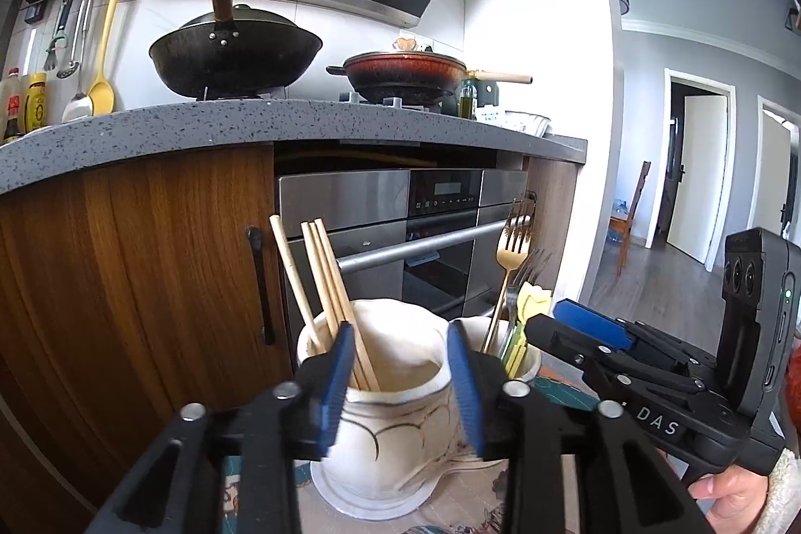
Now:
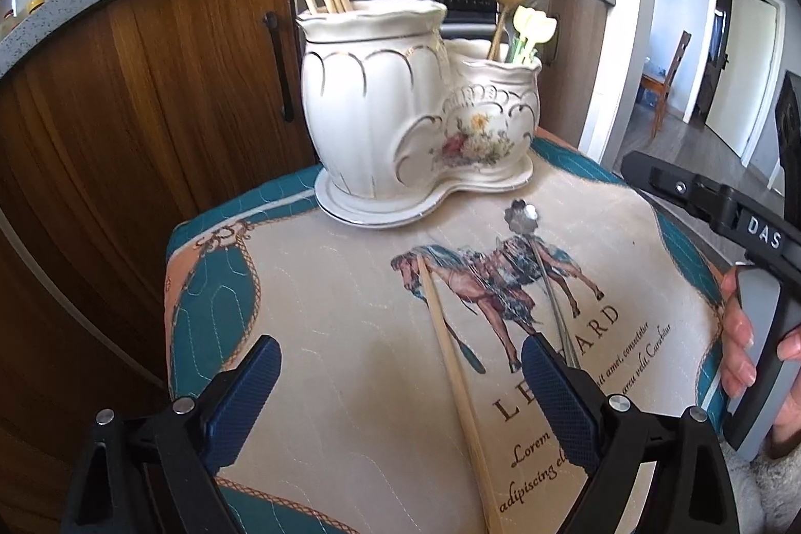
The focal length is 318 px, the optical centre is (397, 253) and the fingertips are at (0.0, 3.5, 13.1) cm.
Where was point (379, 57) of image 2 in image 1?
[393, 431]
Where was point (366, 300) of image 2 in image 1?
out of view
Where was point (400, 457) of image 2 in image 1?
out of view
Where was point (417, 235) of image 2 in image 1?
[412, 516]
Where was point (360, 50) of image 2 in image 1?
[375, 424]
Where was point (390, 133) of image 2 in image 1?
[398, 478]
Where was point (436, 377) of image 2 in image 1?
out of view
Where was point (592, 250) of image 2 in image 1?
[572, 499]
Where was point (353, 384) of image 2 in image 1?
out of view
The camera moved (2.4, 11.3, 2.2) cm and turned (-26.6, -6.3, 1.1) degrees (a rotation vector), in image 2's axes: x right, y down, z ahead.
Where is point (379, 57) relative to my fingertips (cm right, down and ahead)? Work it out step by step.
Match in image 1: (393, 431)
Lens distortion: too large to triangulate
Estimated depth ≈ 13.5 cm
Right of the camera ≈ -0.9 cm
Down from the camera ≈ -9.7 cm
From the fingertips = (right, down, depth) − fingertips = (-0.9, -9.7, 13.5) − (0.0, 3.5, 13.1) = (-0.9, -13.2, 0.4) cm
Between the fingers? no
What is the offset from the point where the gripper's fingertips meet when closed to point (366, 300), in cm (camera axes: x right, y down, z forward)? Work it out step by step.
Match in image 1: out of view, so can't triangulate
Estimated depth ≈ 19.3 cm
Right of the camera = (x − centre x) × depth / focal length = (366 − 397) × 19.3 / 318 = -1.9 cm
Down from the camera = (y − centre y) × depth / focal length = (300 − 253) × 19.3 / 318 = 2.9 cm
From the fingertips = (right, down, depth) − fingertips = (-1.9, 2.9, 19.3) − (0.0, 3.5, 13.1) = (-1.9, -0.6, 6.2) cm
Between the fingers? no
